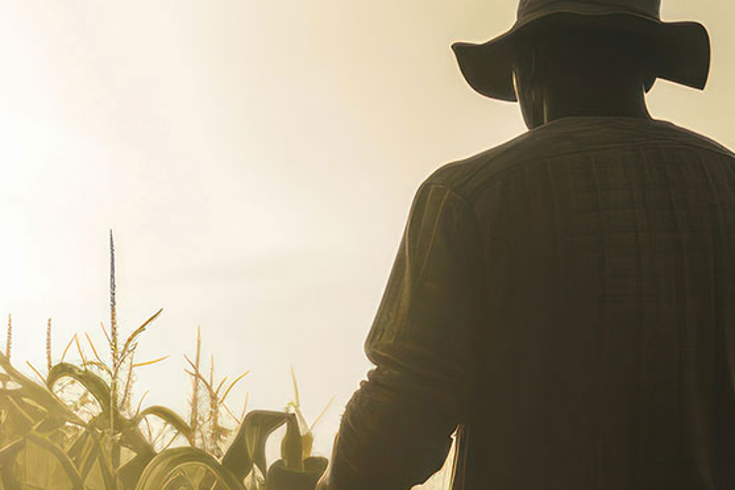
Q1. Give me the depth of the wide-brim hat. In feet, please.
A1. 5.5 feet

Q2. Based on this photo, what's the distance between the long-sleeved shirt at <605, 377> and the spot at pixel <605, 79> (feet)?
A2. 1.4 feet

Q3. Could you estimate how far the long-sleeved shirt is from the camera (feet)?
A3. 5.2 feet

Q4. Find the depth of the spot at pixel <631, 377>. In feet, please.
A4. 5.2 feet

Q5. How far from the spot at pixel <651, 148> is the wide-brim hat at <592, 0> (feet)?
A5. 0.7 feet

Q6. What's the distance from my viewpoint to the spot at pixel <424, 286> (feet)?
A6. 5.3 feet

Q7. Next, the distance between the spot at pixel <631, 377> and the spot at pixel <424, 286>. In feet, please.
A7. 0.9 feet

Q8. Is the spot at pixel <651, 148> less than 2.6 feet away from where the picture was taken? True or false?
A8. false

